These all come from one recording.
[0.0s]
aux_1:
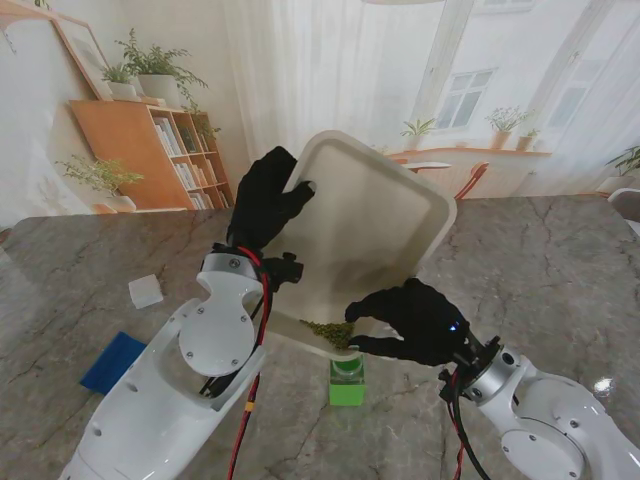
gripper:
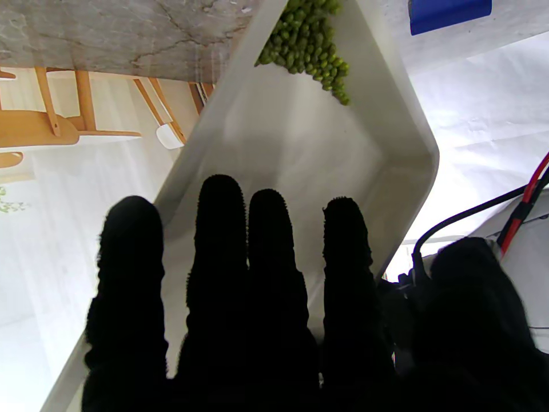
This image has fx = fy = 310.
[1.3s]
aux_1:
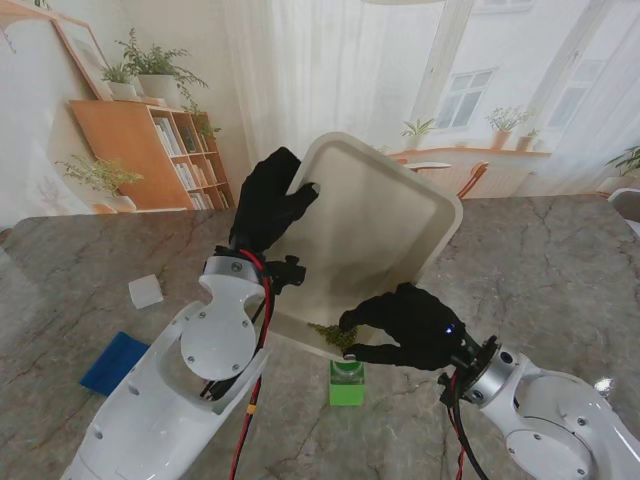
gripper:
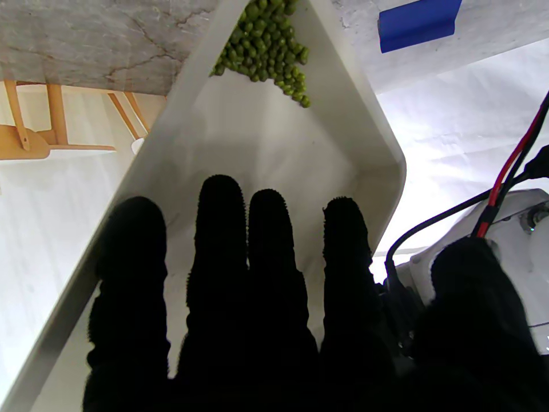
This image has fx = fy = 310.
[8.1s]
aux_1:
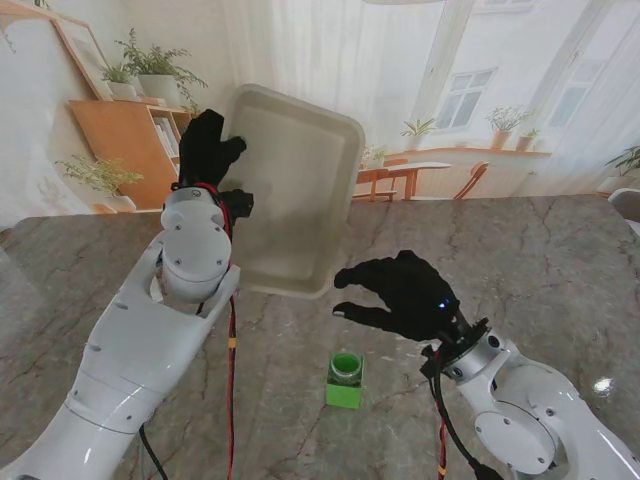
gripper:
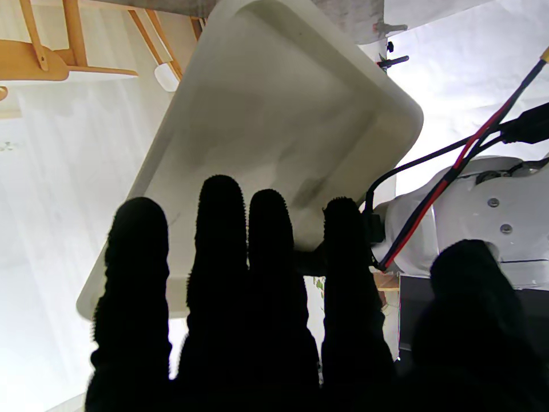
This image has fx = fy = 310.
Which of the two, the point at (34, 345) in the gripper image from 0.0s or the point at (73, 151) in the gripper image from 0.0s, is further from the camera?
the point at (73, 151) in the gripper image from 0.0s
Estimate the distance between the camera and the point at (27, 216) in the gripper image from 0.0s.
0.430 metres
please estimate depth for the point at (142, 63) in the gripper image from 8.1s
0.516 metres
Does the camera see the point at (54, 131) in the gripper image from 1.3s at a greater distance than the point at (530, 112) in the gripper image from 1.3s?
no
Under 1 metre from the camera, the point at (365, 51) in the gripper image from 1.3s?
yes
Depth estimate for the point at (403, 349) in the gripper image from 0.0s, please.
0.215 metres
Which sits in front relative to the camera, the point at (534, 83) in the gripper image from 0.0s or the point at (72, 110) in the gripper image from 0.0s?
the point at (72, 110) in the gripper image from 0.0s
